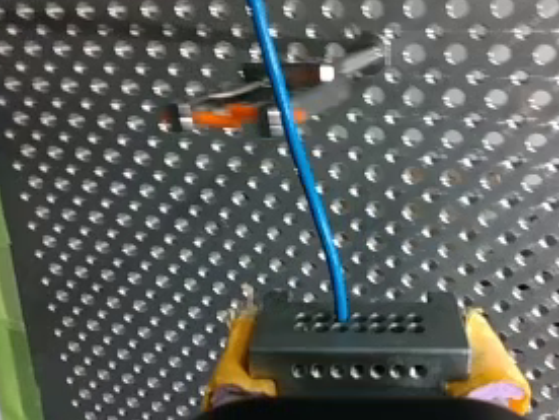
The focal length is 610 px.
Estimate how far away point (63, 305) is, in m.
0.42
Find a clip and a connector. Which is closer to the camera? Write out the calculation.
Clip: pixel (252, 104), depth ≈ 15.9 cm
Connector: pixel (357, 341), depth ≈ 11.4 cm
Comparison: 11.4 < 15.9
Closer to the camera: connector
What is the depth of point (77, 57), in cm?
34.4
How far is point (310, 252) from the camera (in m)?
0.35
